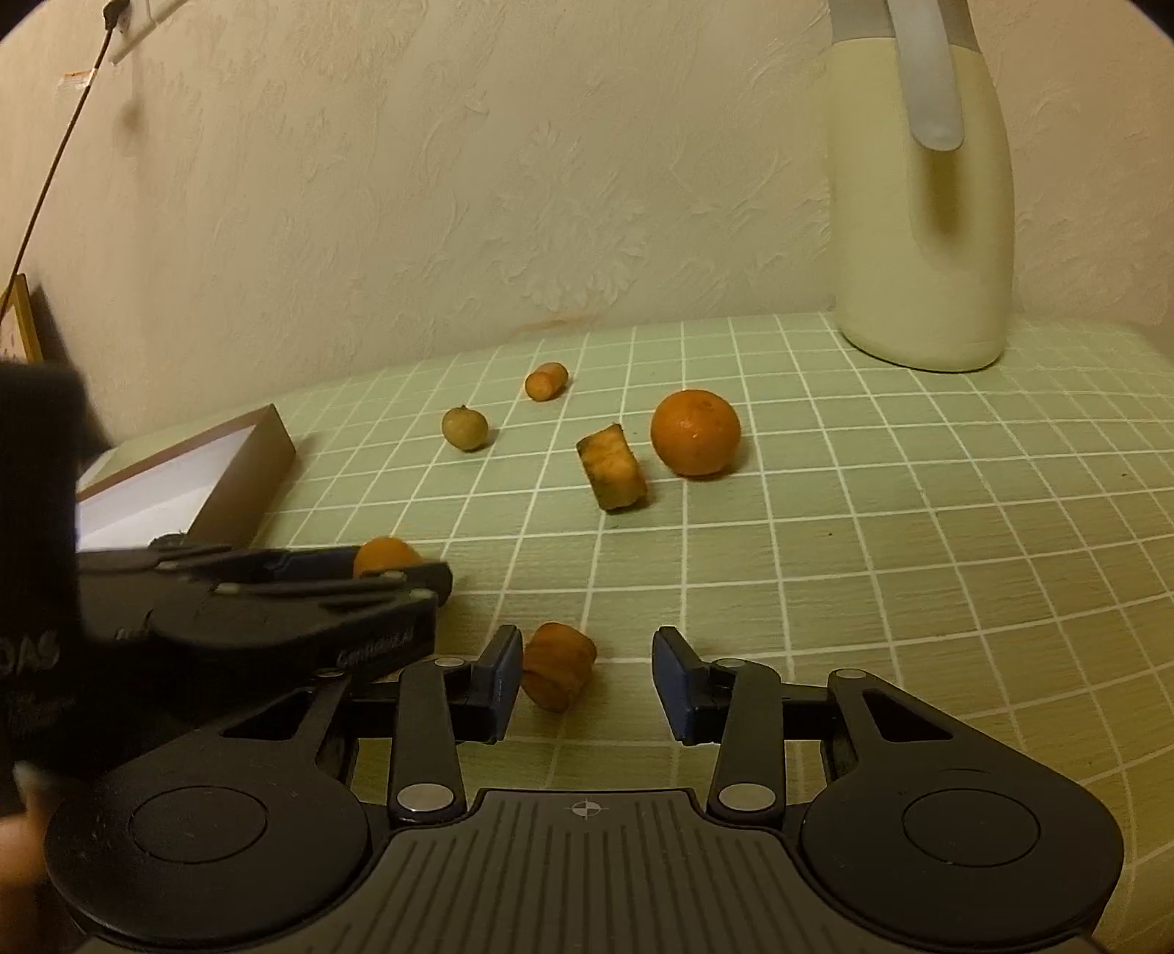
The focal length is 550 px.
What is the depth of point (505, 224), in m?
0.410
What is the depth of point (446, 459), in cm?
32.4
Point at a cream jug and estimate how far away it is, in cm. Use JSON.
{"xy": [920, 219], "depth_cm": 23.8}
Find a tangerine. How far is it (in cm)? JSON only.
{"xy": [694, 434], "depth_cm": 24.0}
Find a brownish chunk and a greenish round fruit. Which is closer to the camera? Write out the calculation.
Brownish chunk: pixel (613, 466), depth ≈ 23.5 cm
Greenish round fruit: pixel (464, 428), depth ≈ 31.2 cm
Compare the depths: 23.5 < 31.2
Closer: brownish chunk
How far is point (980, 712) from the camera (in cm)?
13.5
